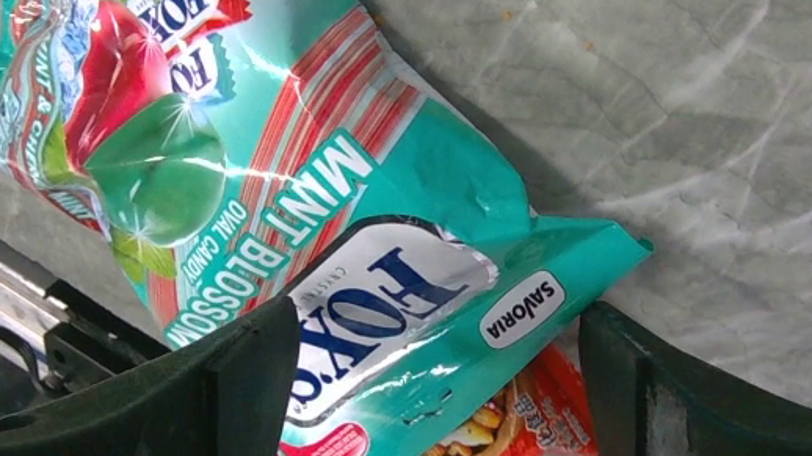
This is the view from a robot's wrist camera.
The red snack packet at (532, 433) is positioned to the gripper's right.
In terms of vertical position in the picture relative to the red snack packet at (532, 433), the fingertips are further up.
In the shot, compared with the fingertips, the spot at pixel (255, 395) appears lower.
